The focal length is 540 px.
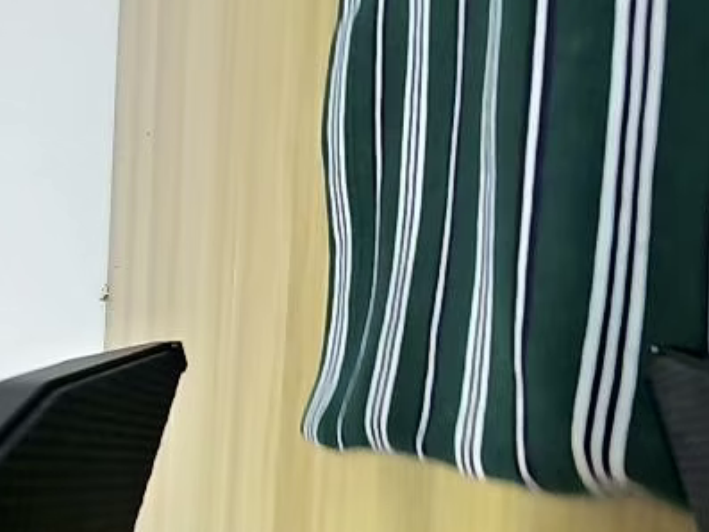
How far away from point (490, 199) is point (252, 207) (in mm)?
165

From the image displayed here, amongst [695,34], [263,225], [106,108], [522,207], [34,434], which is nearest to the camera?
[34,434]

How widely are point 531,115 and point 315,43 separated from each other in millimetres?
133

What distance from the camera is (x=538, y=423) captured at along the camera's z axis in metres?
0.115

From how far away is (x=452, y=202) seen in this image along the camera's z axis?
0.150 m

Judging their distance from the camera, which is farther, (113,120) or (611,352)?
(113,120)

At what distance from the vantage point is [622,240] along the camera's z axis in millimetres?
104

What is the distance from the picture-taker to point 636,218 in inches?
4.00

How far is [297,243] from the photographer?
0.759 feet

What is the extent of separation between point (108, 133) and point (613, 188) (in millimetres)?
582

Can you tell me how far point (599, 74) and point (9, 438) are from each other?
116mm

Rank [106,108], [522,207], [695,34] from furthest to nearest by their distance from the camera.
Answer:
[106,108] → [522,207] → [695,34]

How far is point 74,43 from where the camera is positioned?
0.566m

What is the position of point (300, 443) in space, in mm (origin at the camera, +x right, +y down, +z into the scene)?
(-21, 72, 214)

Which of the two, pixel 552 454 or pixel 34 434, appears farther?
pixel 552 454

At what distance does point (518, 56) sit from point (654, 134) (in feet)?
0.137

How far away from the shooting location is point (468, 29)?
5.84 inches

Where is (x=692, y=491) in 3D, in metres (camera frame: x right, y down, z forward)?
(0.049, 0.033, 0.073)

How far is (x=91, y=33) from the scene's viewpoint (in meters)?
0.575

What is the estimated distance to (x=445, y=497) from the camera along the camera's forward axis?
0.467 ft

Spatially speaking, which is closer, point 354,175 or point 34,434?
point 34,434

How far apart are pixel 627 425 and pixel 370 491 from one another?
0.096 metres

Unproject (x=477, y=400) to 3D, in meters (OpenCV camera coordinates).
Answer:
(0.031, 0.034, 0.132)
